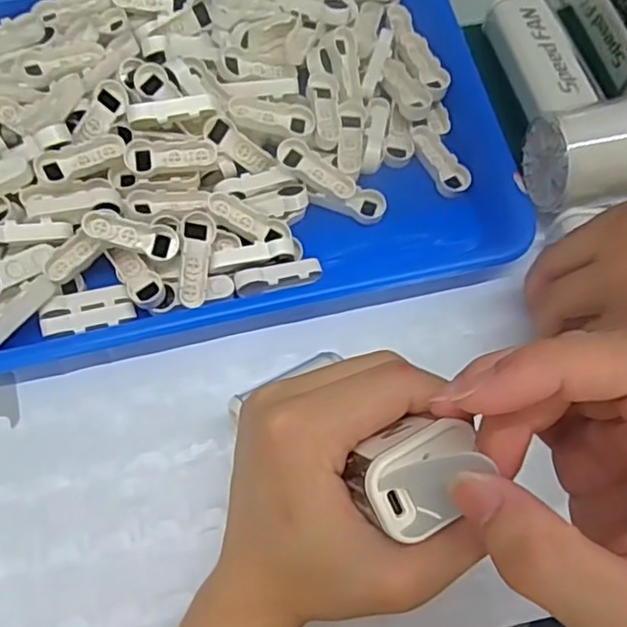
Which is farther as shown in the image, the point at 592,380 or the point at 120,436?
the point at 120,436

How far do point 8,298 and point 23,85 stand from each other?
0.12m

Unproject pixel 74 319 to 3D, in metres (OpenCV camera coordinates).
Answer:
(-0.130, 0.004, 0.332)

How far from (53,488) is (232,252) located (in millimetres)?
159

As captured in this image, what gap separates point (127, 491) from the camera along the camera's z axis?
312 mm

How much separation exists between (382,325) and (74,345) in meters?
0.17

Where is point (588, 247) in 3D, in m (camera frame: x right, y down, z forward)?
(0.130, -0.030, 0.307)

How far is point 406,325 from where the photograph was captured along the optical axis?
1.182ft

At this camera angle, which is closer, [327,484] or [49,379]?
[327,484]

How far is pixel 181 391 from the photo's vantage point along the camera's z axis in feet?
1.09

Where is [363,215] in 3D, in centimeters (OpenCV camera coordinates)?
(3.0, -5.7, 38.3)

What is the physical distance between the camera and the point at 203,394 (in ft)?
1.09

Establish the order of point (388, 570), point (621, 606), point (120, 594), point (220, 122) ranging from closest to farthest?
1. point (621, 606)
2. point (388, 570)
3. point (120, 594)
4. point (220, 122)

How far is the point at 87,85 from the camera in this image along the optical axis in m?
0.37

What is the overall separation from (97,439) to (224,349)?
0.278 feet

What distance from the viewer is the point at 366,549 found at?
186 millimetres

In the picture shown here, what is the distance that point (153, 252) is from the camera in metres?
0.34

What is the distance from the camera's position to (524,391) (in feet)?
0.52

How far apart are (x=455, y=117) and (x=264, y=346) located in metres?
0.19

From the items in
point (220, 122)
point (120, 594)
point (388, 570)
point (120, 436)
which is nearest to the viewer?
point (388, 570)

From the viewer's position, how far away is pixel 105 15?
0.41 meters

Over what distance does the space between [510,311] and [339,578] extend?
22.0cm

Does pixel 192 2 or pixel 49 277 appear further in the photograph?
pixel 192 2
